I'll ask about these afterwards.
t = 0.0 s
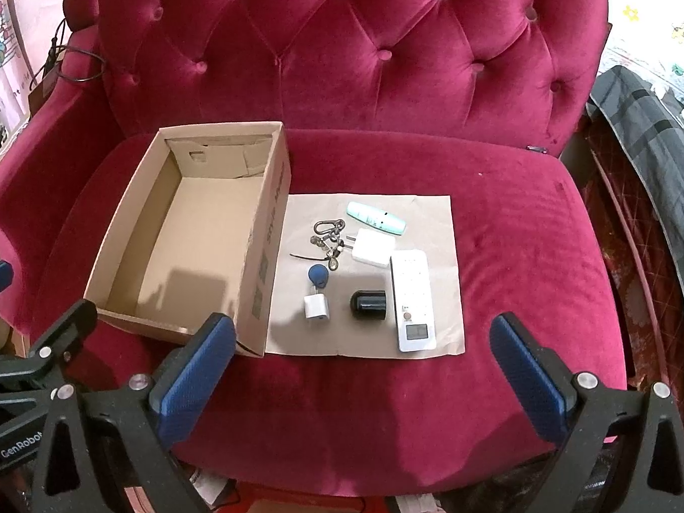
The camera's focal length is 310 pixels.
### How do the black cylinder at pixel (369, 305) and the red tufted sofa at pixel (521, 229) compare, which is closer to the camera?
The black cylinder.

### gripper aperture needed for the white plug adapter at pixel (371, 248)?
0.051 metres.

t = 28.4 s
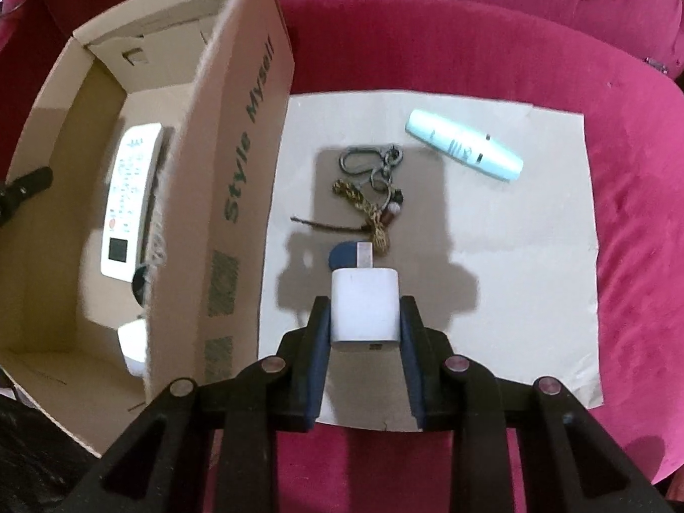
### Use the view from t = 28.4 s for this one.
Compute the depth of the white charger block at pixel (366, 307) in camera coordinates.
0.109 metres.

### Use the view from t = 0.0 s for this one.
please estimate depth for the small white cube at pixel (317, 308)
0.361 metres.

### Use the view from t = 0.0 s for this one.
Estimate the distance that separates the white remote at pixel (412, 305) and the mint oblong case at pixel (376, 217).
0.133 metres.

